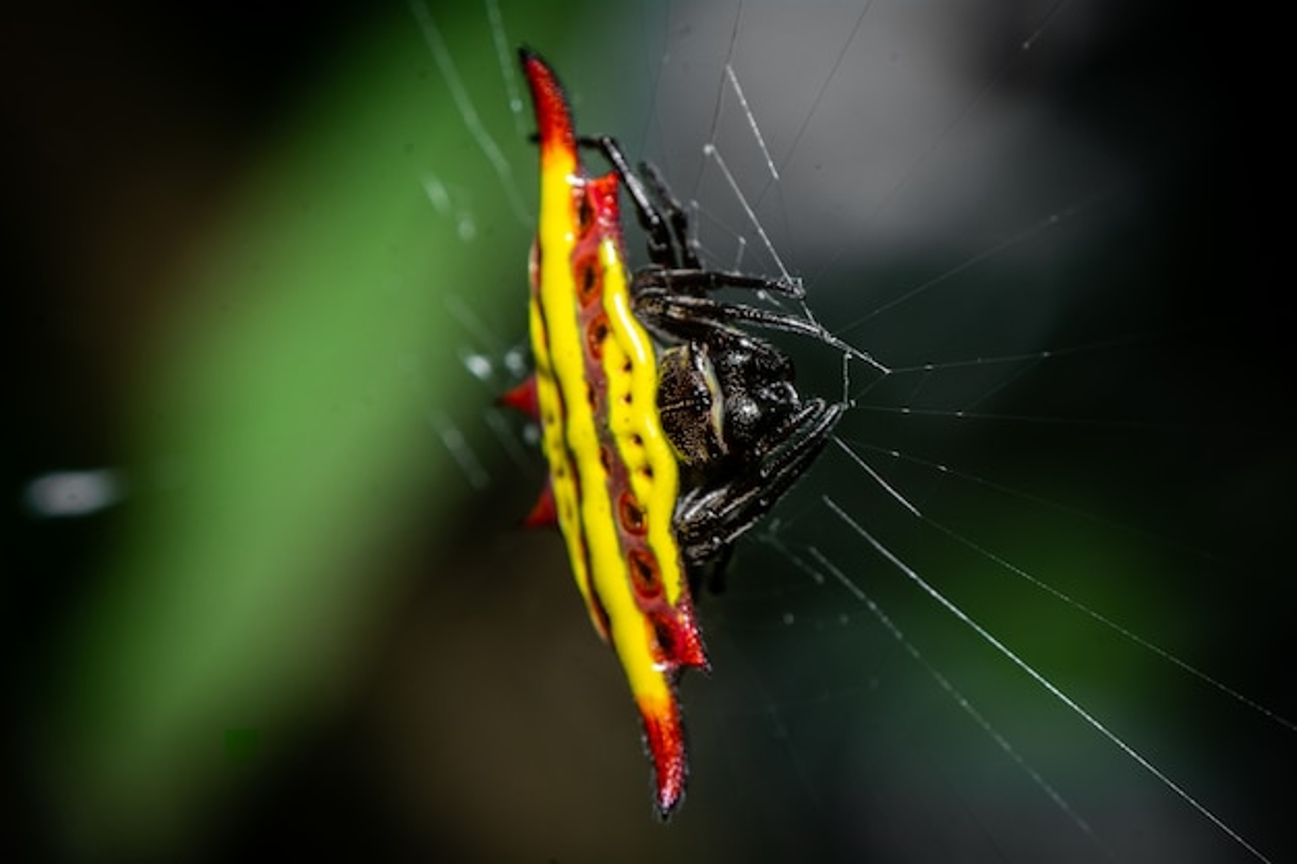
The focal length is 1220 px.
**How far off is the spiny orb-weaver spider located at <653, 415> from whoever took this picture?**
around 2 cm

**How far from the camera would you say the spot at <715, 500> is?**
around 2 cm

**How far away does the spot at <717, 444> sit from the point where this was shot?**
around 2 cm

**I want to know how far the spot at <603, 477> is from the camera.**
around 2 cm

**Estimate the distance from the camera to the spot at <647, 527>.**
around 2 cm

